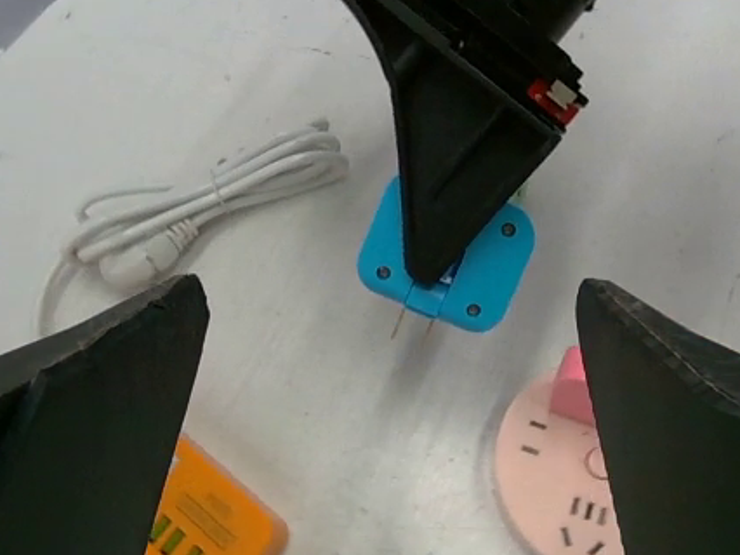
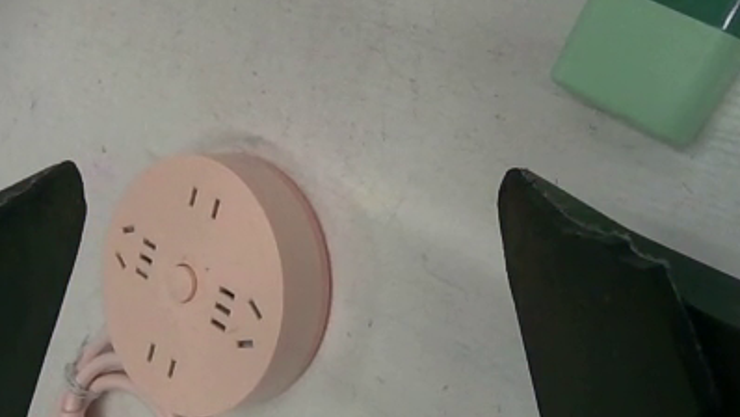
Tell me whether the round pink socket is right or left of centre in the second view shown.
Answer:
left
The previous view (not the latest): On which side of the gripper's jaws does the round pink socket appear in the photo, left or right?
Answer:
right
